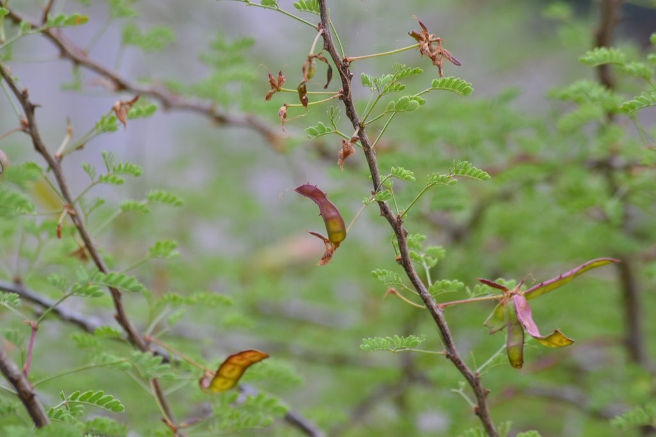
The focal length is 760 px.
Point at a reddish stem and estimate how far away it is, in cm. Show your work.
Position in the image: (31, 347)
Edge pixels: (25, 376), (34, 322)
Size in pixels = √((34 − 25)² + (376 − 322)²) = 55 px
Real size ≈ 2.1 cm
Depth = focal length × real size ÷ size in pixels = 760 × 2.1 ÷ 55 = 29.0 cm
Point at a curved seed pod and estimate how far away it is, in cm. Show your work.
Position in the image: (566, 277)
Edge pixels: (524, 295), (619, 260)
Size in pixels = √((619 − 524)² + (295 − 260)²) = 101 px
Real size ≈ 3.6 cm
Depth = focal length × real size ÷ size in pixels = 760 × 3.6 ÷ 101 = 27.1 cm
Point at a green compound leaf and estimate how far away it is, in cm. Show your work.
Position in the image: (391, 343)
Edge pixels: (360, 345), (425, 339)
Size in pixels = √((425 − 360)² + (345 − 339)²) = 65 px
Real size ≈ 2.4 cm
Depth = focal length × real size ÷ size in pixels = 760 × 2.4 ÷ 65 = 28.1 cm
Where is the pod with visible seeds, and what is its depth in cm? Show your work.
Position in the image: (514, 335)
Edge pixels: (510, 299), (517, 368)
Size in pixels = √((517 − 510)² + (368 − 299)²) = 69 px
Real size ≈ 2.4 cm
Depth = focal length × real size ÷ size in pixels = 760 × 2.4 ÷ 69 = 26.4 cm
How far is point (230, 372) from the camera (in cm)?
30.6
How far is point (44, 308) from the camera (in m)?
0.363
